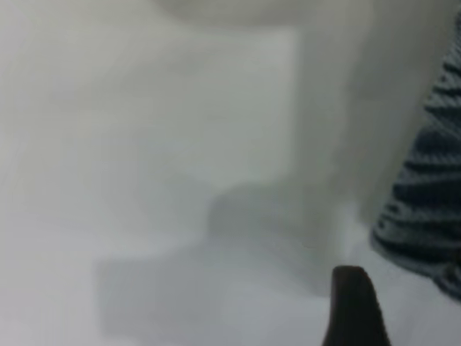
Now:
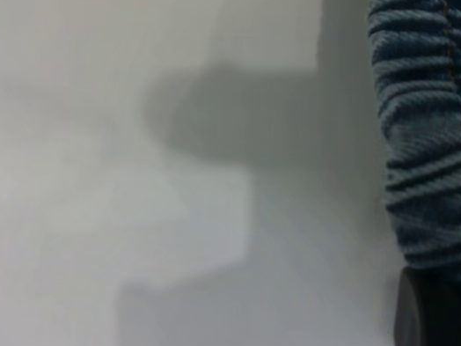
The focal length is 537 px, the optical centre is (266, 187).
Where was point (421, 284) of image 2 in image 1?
on the gripper
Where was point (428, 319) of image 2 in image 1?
on the gripper
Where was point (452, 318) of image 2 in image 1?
on the gripper
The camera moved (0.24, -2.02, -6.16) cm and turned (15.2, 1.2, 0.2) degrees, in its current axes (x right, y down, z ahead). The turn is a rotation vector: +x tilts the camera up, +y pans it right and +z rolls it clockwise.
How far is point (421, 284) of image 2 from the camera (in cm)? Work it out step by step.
Same point in image 1: it moves with the camera, so can't triangulate
Estimated depth ≈ 11.6 cm
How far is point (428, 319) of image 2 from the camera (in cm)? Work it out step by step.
Same point in image 1: it moves with the camera, so can't triangulate
Estimated depth ≈ 10.1 cm
